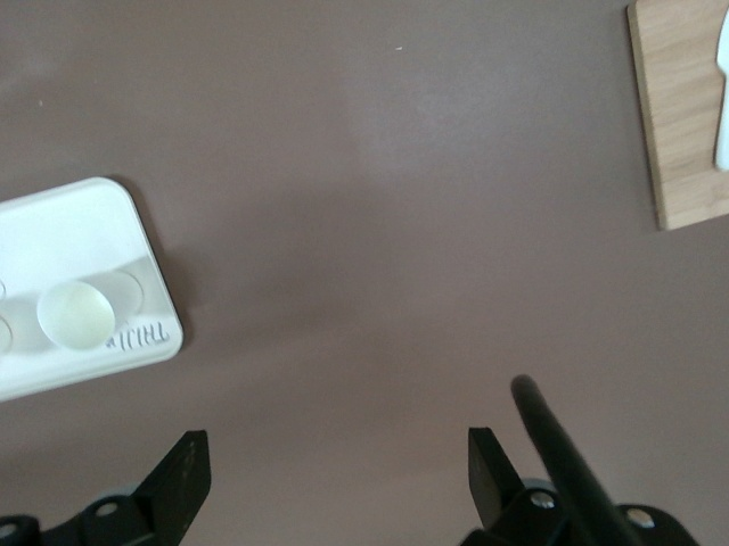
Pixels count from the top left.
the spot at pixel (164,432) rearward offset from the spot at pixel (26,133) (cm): 9.3
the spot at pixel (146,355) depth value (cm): 53.3
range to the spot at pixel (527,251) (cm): 50.4
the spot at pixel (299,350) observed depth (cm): 53.6
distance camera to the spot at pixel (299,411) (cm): 55.7
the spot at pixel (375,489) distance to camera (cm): 58.7
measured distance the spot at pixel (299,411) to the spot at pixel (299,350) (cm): 8.3
